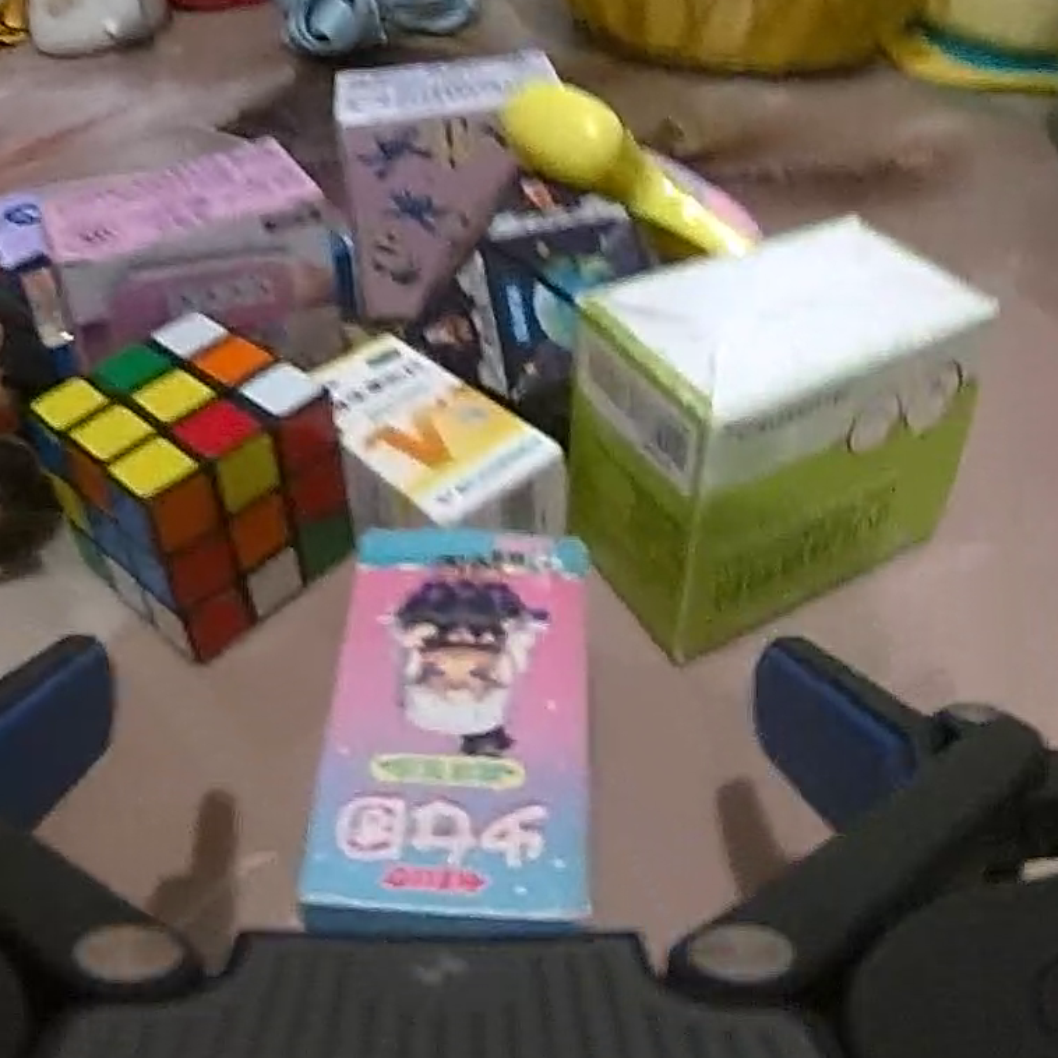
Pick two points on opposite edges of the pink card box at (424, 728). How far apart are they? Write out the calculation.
True span ~ 4.5 cm
Opposite edges: (326, 727), (588, 730)
Span in pixels = sqrt((588 - 326)**2 + (730 - 727)**2) = 262 px
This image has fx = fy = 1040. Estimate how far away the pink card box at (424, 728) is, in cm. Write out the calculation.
Depth = focal length * true span / span in pixels = 1040 * 4.5 / 262 = 17.9 cm
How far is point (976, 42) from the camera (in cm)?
52.2
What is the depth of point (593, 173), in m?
0.261
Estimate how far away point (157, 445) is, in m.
0.213
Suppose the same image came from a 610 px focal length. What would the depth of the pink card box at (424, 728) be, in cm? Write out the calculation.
Depth = focal length * true span / span in pixels = 610 * 4.5 / 262 = 10.5 cm
